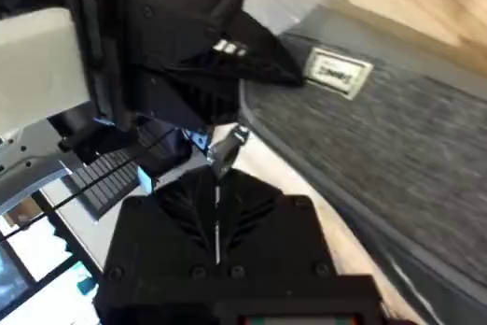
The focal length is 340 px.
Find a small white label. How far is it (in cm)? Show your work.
Location: (336, 72)
Opposite edges: (308, 60), (363, 82)
Apparent size = √((363 - 308)² + (82 - 60)²) = 59 px
True size ≈ 3.3 cm
Distance = focal length · true size / apparent size = 340 · 3.3 / 59 = 19.0 cm
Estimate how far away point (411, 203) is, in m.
0.15
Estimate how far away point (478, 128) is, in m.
0.15
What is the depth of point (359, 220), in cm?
16.1
